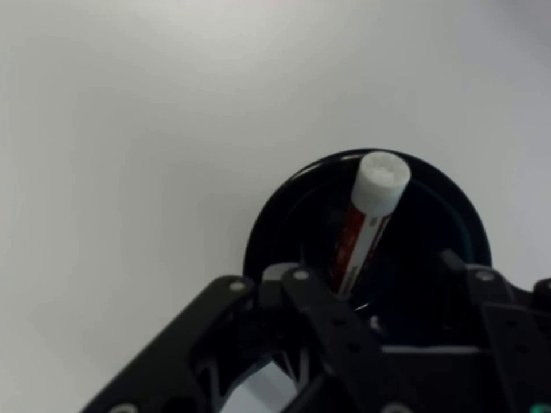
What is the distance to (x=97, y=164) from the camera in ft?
0.800

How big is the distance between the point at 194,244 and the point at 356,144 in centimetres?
11.3

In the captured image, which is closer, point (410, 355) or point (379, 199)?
point (410, 355)

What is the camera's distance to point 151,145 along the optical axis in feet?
0.804

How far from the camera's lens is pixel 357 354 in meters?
0.085

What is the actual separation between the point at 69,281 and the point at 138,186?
0.221 feet

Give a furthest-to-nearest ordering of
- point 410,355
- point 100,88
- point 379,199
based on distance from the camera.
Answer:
1. point 100,88
2. point 379,199
3. point 410,355

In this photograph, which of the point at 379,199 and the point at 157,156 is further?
the point at 157,156

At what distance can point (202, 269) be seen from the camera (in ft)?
0.818

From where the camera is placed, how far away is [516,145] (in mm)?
259

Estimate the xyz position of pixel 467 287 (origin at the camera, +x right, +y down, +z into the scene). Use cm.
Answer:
(5.4, 2.3, 11.6)

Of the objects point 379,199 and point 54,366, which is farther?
point 54,366

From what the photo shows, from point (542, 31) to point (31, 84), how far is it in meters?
0.306

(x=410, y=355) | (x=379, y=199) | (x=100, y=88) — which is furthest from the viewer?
(x=100, y=88)

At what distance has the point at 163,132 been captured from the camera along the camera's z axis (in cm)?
24.5

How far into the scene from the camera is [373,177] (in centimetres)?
15.7

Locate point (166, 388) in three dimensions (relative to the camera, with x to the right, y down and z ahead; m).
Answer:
(-0.021, 0.036, 0.083)

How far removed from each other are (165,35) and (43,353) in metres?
0.196

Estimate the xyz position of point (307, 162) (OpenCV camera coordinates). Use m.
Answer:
(0.019, -0.027, 0.251)

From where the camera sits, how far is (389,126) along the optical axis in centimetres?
25.4

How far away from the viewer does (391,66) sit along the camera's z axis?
25.3 cm

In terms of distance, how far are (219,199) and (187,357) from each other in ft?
0.532

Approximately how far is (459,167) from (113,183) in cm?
20.7
